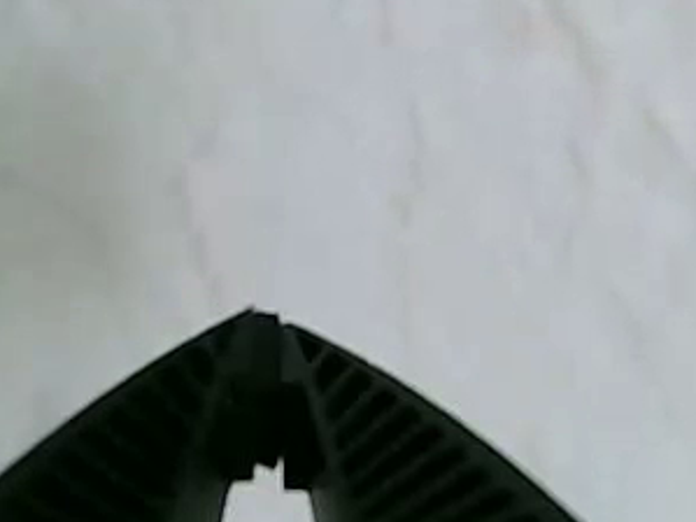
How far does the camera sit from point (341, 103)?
roughly 16.5 centimetres

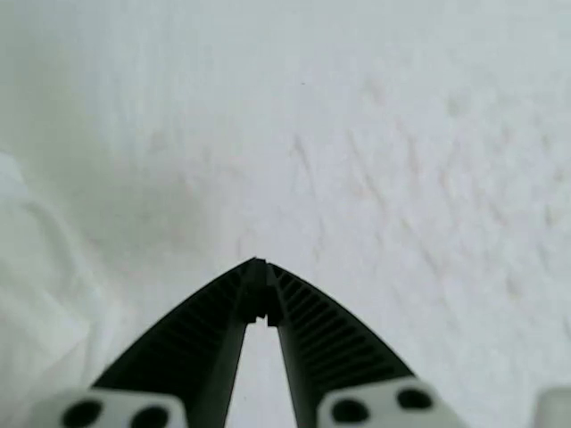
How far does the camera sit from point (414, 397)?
roughly 7.7 centimetres

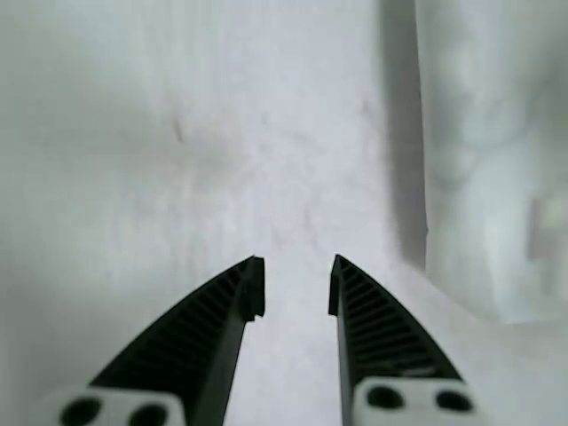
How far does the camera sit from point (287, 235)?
roughly 17.5 centimetres

